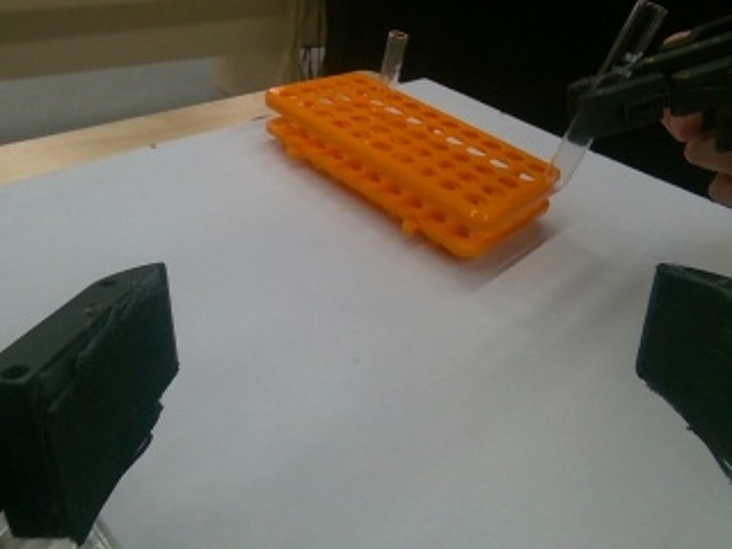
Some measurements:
1. Could you estimate how far point (x=252, y=204) is from the camera? Round it. Say it as you would aloud.
Thirty-nine centimetres.
2. Point (x=593, y=465) — depth? Round it. Say it as you would aloud.
Twenty-five centimetres.
3. Which is the more distant of point (x=719, y=181) and the orange rack at (x=408, y=154)?
The orange rack at (x=408, y=154).
4. Please determine whether point (x=316, y=69) is closer to the camera than point (x=515, y=419). Answer yes or no.
No.
5. What distance separates the orange rack at (x=408, y=154) from point (x=515, y=419)? Round it. Say it as you would aloud.
Twenty-one centimetres.
6. Does the gap between the lens and point (x=191, y=303) exceed 14 centimetres? Answer yes or no.
Yes.
